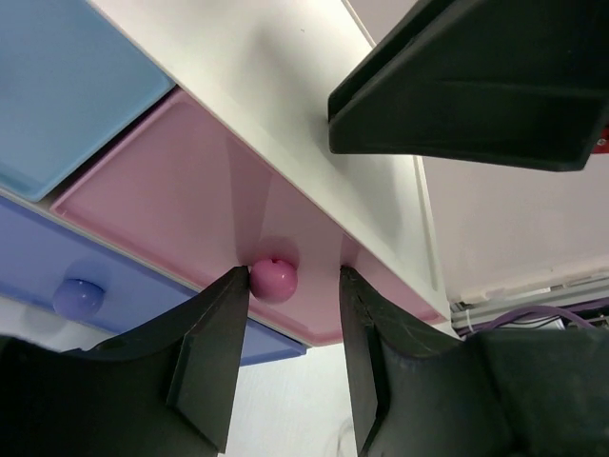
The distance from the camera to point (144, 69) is 8.1 cm.
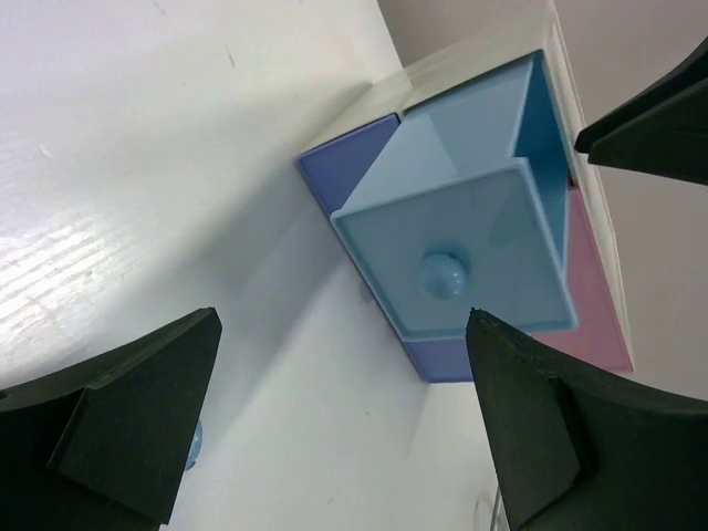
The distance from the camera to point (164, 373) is 11.0 cm.
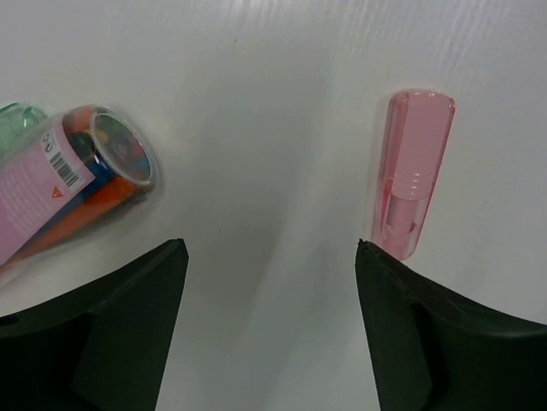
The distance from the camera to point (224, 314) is 21.9 cm.
